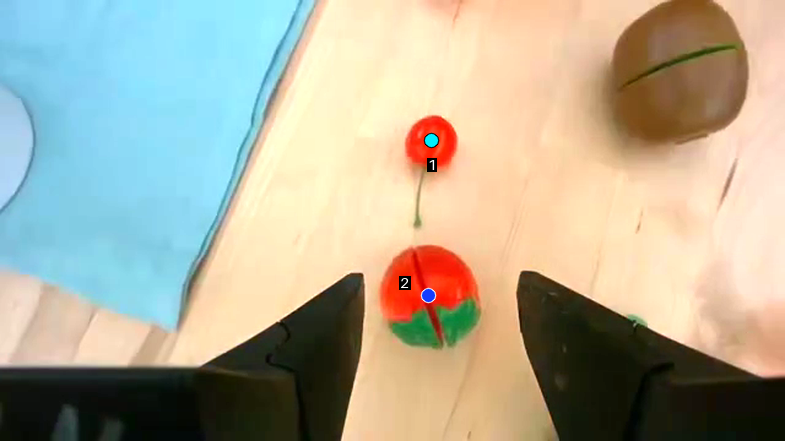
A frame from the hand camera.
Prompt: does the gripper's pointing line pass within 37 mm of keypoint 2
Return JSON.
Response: {"estimate": true}

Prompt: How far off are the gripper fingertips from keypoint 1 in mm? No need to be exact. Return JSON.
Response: {"estimate_mm": 101}

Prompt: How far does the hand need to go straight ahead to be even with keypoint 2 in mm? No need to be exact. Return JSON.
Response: {"estimate_mm": 43}

